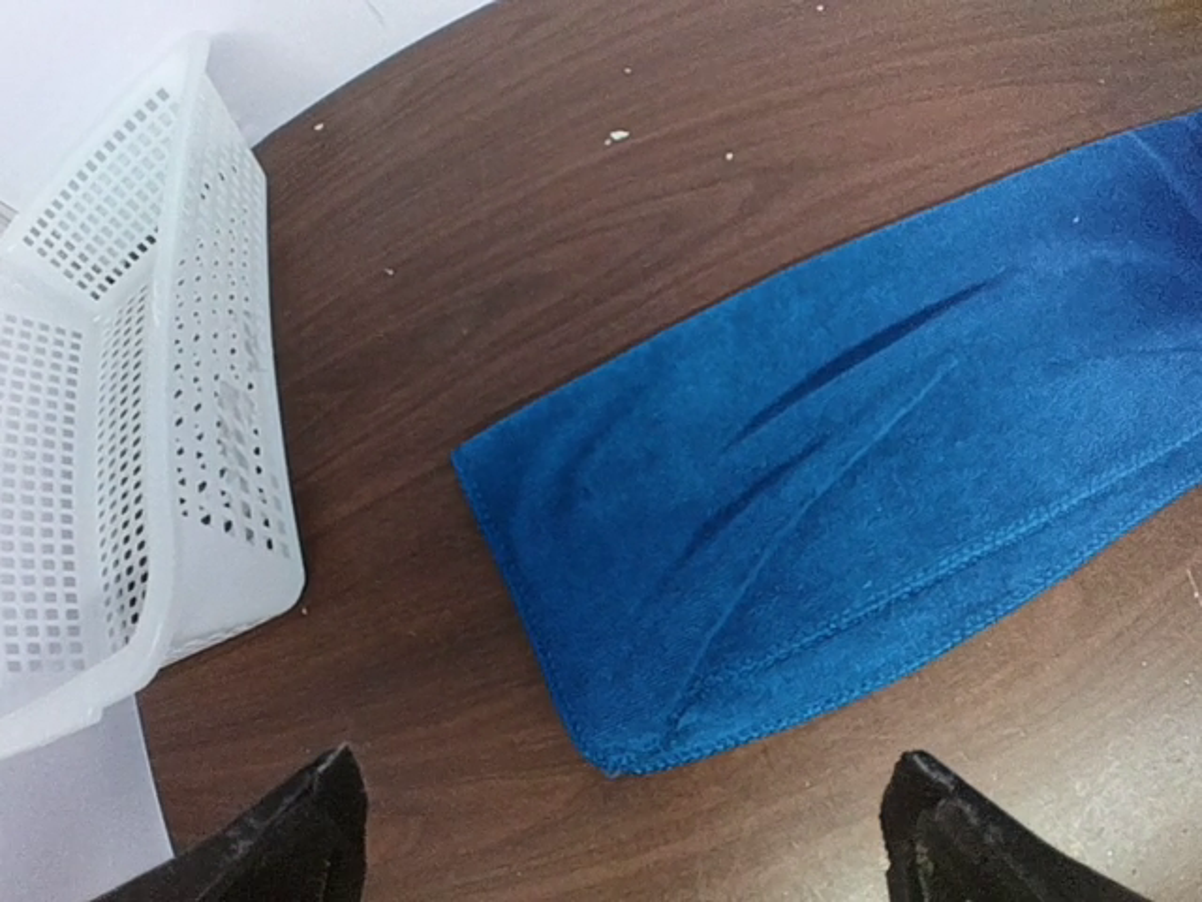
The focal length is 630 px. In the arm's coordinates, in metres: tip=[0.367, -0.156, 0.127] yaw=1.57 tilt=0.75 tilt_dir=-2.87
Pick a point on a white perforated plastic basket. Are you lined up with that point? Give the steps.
White perforated plastic basket: at (113, 416)
Spot straight below the gripper: (707, 724)
Error right in the picture ≈ -0.370 m
Error up in the picture ≈ 0.149 m
Picture right, in the arm's axes = (cos(yaw), sin(yaw)) = (cos(1.57), sin(1.57)) = (0.001, 1.000)
Picture up, in the arm's axes = (-sin(yaw), cos(yaw)) = (-1.000, 0.001)
Move = error right * picture right + error up * picture up = -0.370 * (0.001, 1.000) + 0.149 * (-1.000, 0.001) = (-0.149, -0.370) m
Goal = tip + move = (0.367, -0.156) + (-0.149, -0.370) = (0.218, -0.526) m
Distance to move = sqrt((-0.149)^2 + (-0.370)^2) = 0.399 m
Lined up (within 0.02 m)? 0.399 >= 0.02, so no
